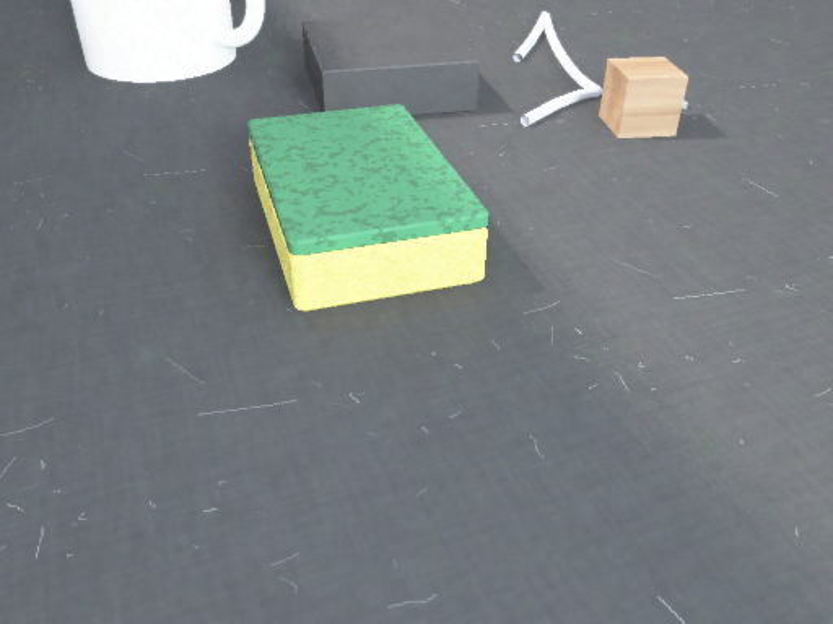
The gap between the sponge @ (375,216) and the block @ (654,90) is 11.3 cm.
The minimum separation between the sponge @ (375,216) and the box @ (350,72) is 5.4 cm.
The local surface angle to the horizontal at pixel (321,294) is 90 degrees.
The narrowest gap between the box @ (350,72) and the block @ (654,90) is 6.6 cm.
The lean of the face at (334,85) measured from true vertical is 0 degrees.
